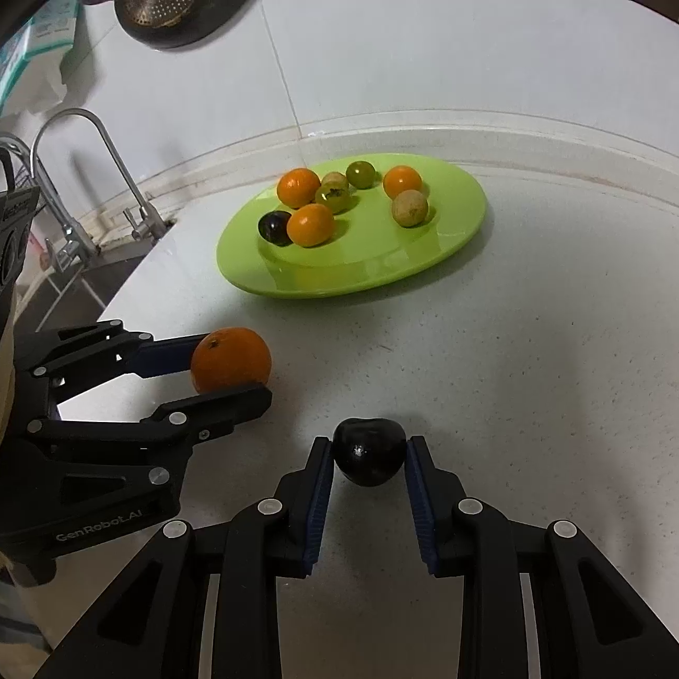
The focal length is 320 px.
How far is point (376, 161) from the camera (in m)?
0.281
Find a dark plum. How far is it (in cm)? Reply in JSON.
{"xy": [370, 451], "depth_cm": 10.7}
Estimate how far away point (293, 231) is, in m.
0.214
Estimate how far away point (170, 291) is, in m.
0.249
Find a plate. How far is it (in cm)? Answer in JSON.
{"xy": [448, 246], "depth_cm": 17.8}
